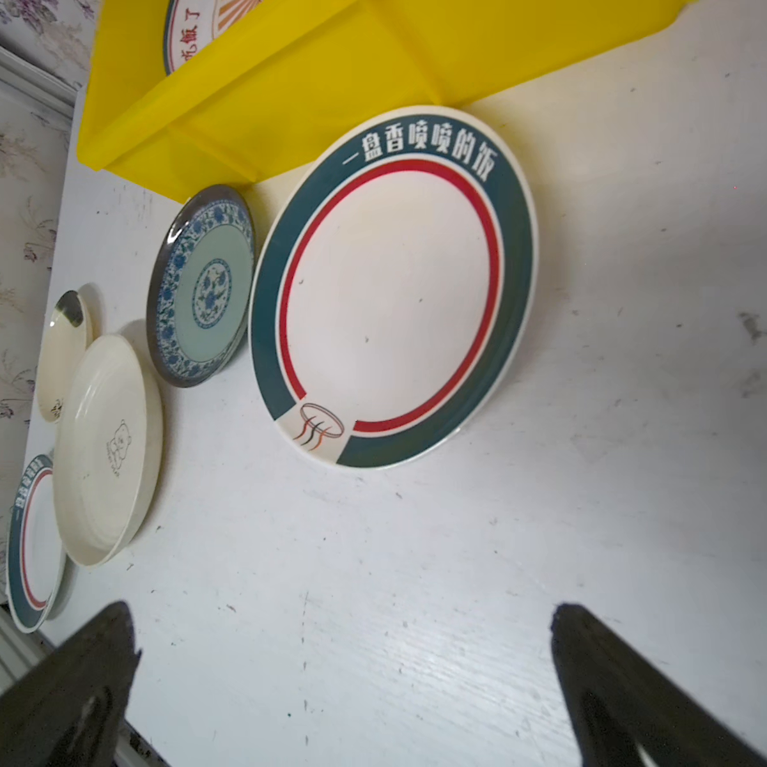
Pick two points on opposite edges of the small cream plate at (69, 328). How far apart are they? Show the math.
Physical size ≈ 14.4 cm
Opposite edges: (39, 410), (82, 299)
Size in pixels = √((82 − 39)² + (410 − 299)²) = 119 px
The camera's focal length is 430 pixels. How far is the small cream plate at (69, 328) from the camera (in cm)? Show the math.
Distance from the camera = focal length × physical size / size in pixels = 430 × 14.4 / 119 = 52.0 cm
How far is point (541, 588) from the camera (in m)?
0.172
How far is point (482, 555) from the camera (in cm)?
18.8
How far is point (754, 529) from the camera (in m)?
0.136
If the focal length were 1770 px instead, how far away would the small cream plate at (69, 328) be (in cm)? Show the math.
Distance from the camera = focal length × physical size / size in pixels = 1770 × 14.4 / 119 = 214.2 cm
